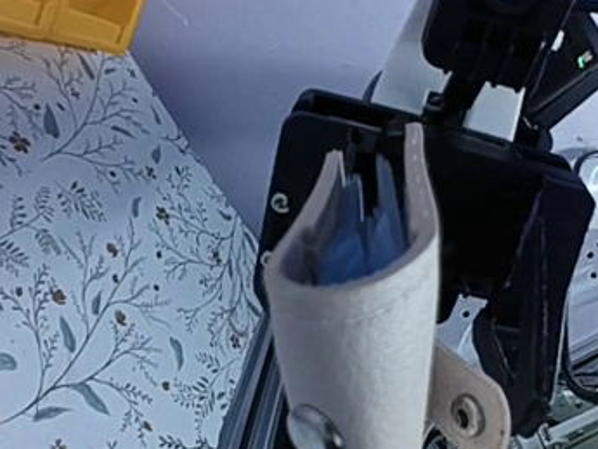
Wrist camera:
pixel (129, 338) camera depth - 15.5 inches
pixel (446, 368) camera depth - 5.1 inches
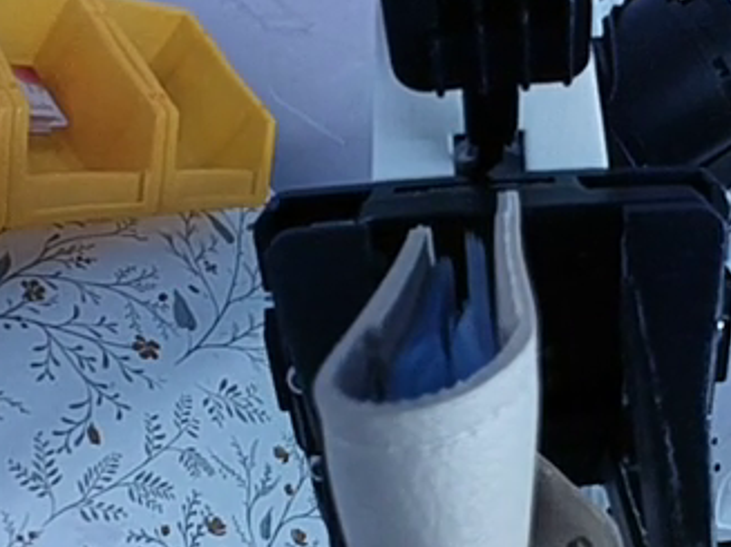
pixel (200, 280) camera depth - 20.5 inches
pixel (182, 253) camera depth - 20.7 inches
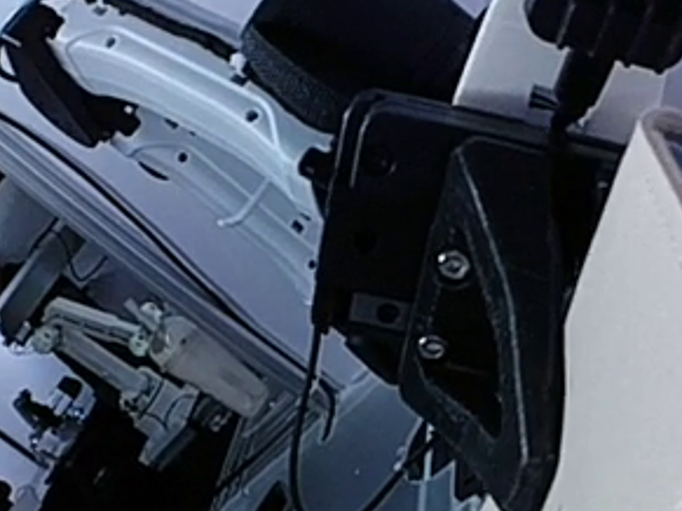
pixel (603, 317) camera depth - 4.0 inches
pixel (144, 8) camera depth - 15.2 inches
